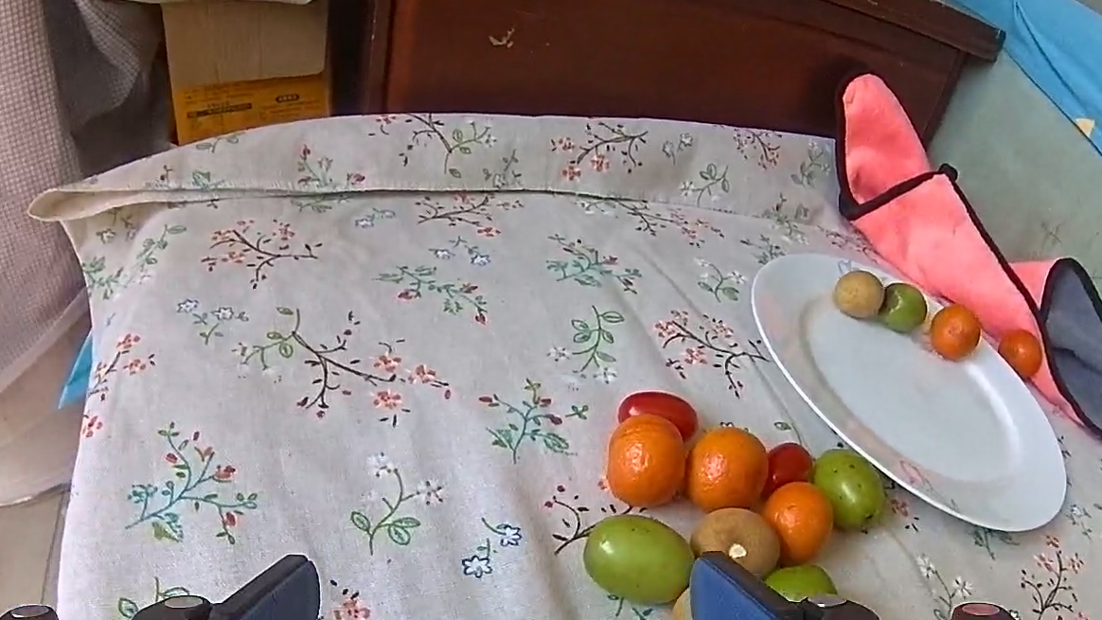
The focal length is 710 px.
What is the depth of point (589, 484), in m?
0.259
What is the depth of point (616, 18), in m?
0.379
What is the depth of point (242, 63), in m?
0.457
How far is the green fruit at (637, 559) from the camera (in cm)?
22.8
